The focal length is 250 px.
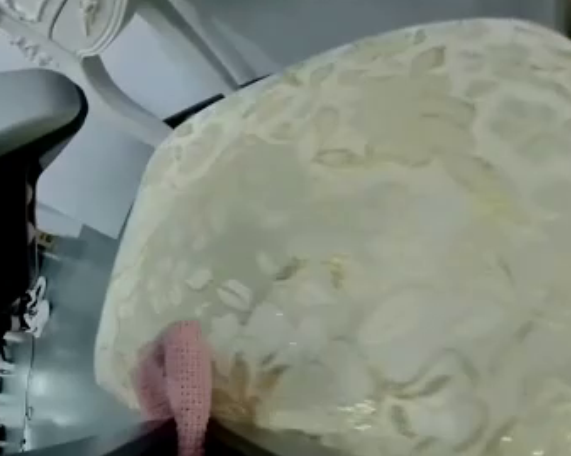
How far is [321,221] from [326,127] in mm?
52

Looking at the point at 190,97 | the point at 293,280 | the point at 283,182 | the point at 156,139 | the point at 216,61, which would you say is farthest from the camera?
the point at 190,97

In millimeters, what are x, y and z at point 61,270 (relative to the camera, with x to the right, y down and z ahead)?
(-1493, 212, 1288)

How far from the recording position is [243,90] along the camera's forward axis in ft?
0.62

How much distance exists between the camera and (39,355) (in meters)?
1.02

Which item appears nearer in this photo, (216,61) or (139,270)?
(139,270)

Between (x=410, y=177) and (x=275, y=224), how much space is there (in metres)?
0.06

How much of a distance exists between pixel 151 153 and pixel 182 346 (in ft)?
4.39

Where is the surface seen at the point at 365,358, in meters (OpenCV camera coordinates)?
(0.027, 0.039, 0.076)

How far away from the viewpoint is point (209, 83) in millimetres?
909

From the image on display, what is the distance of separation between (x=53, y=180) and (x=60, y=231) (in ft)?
2.67

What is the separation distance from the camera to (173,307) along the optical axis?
0.12m

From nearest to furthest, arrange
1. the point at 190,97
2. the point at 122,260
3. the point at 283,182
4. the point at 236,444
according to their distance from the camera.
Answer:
1. the point at 236,444
2. the point at 283,182
3. the point at 122,260
4. the point at 190,97

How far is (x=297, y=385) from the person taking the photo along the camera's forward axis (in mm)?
79

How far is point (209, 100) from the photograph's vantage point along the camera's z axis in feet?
3.23

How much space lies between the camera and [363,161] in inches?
4.40

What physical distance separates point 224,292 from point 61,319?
1.64 m

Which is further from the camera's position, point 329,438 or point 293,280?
point 293,280

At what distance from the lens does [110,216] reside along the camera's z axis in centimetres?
100.1

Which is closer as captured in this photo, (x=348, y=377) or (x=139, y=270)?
(x=348, y=377)

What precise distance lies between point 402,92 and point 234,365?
14.2 cm

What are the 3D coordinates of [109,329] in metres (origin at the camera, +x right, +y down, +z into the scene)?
(-0.115, 0.064, 0.132)

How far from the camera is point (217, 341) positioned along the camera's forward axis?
0.317ft
